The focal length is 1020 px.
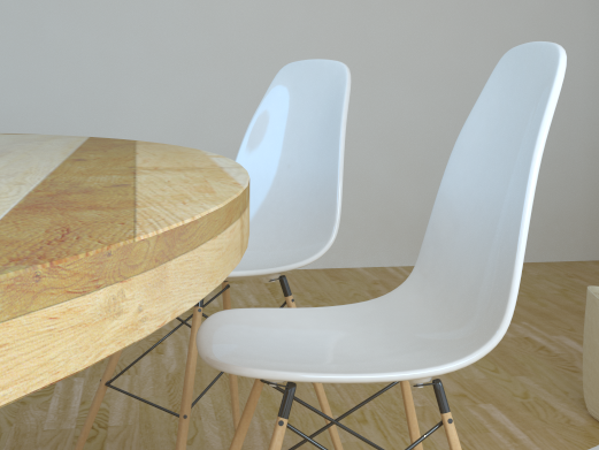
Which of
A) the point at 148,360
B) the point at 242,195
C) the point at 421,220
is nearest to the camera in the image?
the point at 242,195

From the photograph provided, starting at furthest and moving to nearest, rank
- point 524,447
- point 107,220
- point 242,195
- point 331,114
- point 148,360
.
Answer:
point 148,360 → point 524,447 → point 331,114 → point 242,195 → point 107,220

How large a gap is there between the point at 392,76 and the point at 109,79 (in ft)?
4.27

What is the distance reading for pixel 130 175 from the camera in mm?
1156

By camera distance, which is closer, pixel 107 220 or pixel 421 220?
pixel 107 220

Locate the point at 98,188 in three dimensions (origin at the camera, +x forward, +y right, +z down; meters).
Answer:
(1.00, -0.19, -0.04)

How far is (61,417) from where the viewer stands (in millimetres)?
2676

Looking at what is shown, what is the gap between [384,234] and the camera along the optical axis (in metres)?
4.87

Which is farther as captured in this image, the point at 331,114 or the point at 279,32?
the point at 279,32

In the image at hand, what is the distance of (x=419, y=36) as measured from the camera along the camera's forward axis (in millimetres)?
4770

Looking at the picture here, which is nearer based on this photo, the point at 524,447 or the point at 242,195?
the point at 242,195

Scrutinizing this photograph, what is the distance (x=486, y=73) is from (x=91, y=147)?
3419 mm

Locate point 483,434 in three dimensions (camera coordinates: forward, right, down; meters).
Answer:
(2.50, 0.45, 0.51)

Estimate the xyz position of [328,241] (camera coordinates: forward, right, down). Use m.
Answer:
(2.14, 0.06, 0.03)

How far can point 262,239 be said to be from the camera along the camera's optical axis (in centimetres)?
235

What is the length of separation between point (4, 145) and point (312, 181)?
72 cm

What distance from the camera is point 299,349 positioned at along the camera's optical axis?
1504 mm

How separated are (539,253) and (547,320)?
1325 mm

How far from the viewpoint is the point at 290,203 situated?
232 centimetres

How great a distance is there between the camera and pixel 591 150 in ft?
16.3

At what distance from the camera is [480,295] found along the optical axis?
147 centimetres

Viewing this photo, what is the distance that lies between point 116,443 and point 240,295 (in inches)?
69.6

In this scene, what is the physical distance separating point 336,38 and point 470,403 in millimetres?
2398
